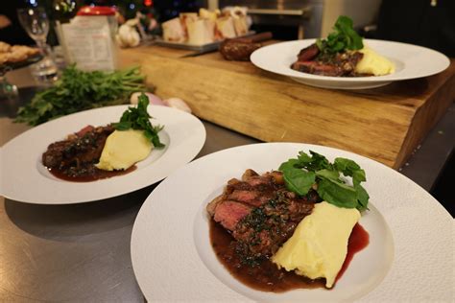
Q: The watercress sprig at (x=326, y=179) — depth in cm?
A: 38
Q: The mashed potato at (x=319, y=243) — depth in cm?
A: 36
Q: The sliced steak at (x=259, y=212) — depth in cm?
A: 39
Q: The fresh green herb garnish at (x=81, y=94) — depth in cm?
A: 70
Q: Pixel (x=170, y=229) — depth in cm?
A: 38
Q: Pixel (x=39, y=22) — depth in cm?
A: 85
Q: Which one is closer up, pixel (x=87, y=116) or pixel (x=36, y=247)?
A: pixel (x=36, y=247)
Q: What's the 3D distance the fresh green herb garnish at (x=81, y=94) to the mashed potato at (x=319, y=243) in cm?
A: 50
